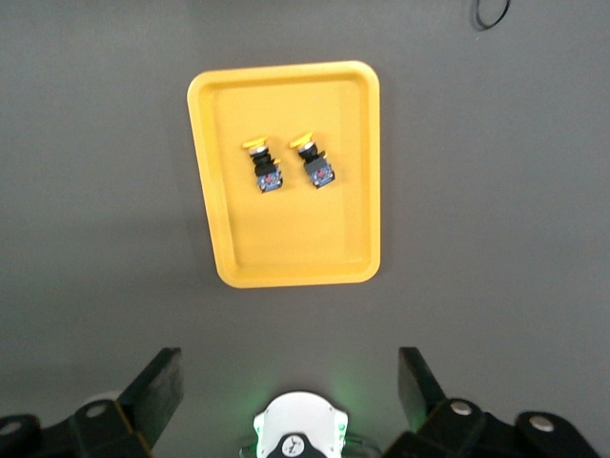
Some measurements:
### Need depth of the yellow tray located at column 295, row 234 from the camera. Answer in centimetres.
60.9 centimetres

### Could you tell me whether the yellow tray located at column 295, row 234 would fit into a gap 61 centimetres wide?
yep

